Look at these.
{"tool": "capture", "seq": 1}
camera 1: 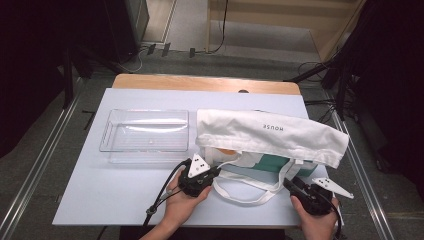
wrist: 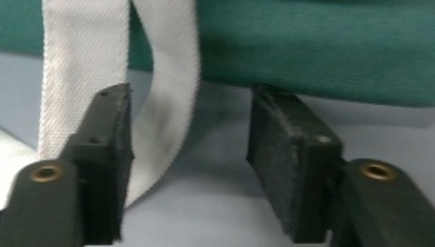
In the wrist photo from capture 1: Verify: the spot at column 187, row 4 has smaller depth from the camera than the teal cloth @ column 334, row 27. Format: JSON {"value": true}
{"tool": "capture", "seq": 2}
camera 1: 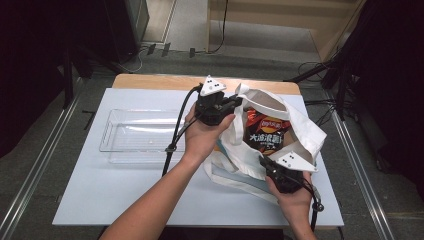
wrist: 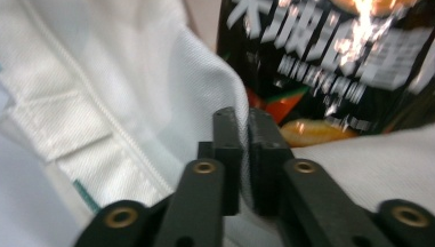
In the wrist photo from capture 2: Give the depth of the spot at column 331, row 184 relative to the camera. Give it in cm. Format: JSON {"value_cm": 6}
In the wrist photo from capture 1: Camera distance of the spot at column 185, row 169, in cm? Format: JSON {"value_cm": 12}
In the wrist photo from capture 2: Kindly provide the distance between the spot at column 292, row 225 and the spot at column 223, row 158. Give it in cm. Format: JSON {"value_cm": 3}
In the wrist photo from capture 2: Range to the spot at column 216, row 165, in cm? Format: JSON {"value_cm": 7}
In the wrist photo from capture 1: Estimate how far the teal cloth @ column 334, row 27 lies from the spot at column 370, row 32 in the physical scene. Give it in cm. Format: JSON {"value_cm": 1}
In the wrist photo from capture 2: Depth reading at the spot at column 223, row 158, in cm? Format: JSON {"value_cm": 8}
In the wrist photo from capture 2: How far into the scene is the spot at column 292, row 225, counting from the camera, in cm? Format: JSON {"value_cm": 7}
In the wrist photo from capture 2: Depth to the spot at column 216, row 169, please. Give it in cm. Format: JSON {"value_cm": 7}
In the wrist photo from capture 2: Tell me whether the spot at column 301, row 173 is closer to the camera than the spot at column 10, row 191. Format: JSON {"value": true}
